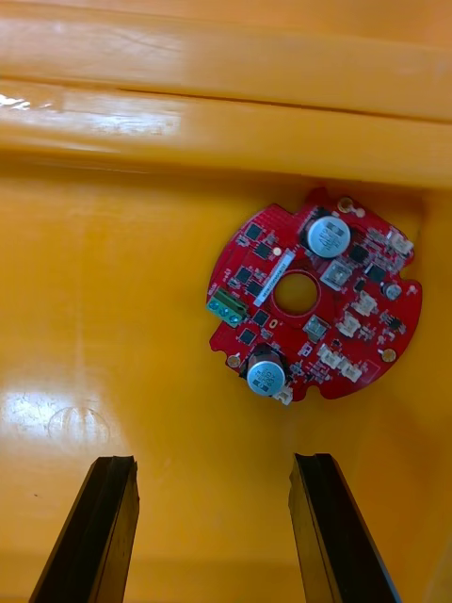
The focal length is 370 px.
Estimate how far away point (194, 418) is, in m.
0.190
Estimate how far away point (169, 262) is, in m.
0.164
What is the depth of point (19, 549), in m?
0.218
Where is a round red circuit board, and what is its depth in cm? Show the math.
Location: (347, 283)
Edges: (238, 374), (389, 223)
Size in the image = √((389 − 238)² + (374 − 223)²) = 214 px
Real size ≈ 9.1 cm
Depth = focal length × real size ÷ size in the image = 370 × 9.1 ÷ 214 = 15.7 cm
